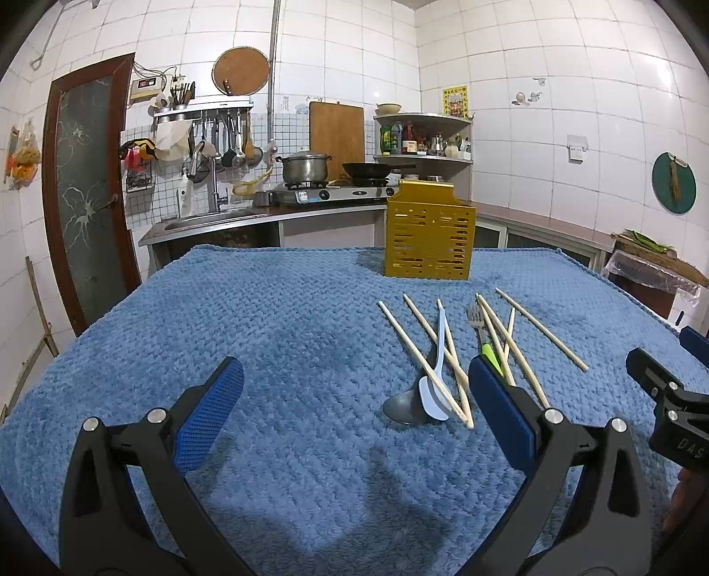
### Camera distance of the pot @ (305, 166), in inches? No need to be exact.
Roughly 50 inches from the viewpoint.

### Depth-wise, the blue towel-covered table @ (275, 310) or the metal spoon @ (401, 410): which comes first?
The metal spoon is closer.

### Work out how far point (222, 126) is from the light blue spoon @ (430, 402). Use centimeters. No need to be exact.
164 centimeters

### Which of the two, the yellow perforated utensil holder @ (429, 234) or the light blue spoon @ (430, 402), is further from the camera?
The yellow perforated utensil holder is the more distant one.

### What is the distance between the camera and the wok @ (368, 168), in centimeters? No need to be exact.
The depth is 149 centimeters.

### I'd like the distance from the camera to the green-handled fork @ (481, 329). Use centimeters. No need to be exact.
About 30 centimeters from the camera.

